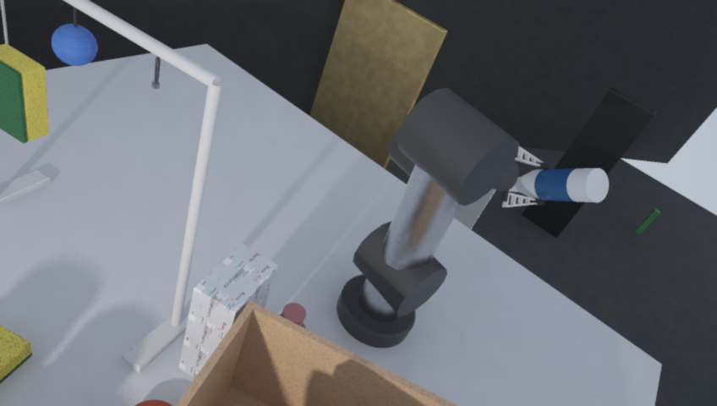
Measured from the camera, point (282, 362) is 60.2 centimeters away.
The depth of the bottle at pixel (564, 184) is 90.0 centimeters.
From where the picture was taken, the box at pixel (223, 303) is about 56.1 centimeters away.
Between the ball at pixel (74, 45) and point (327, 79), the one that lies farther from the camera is point (327, 79).
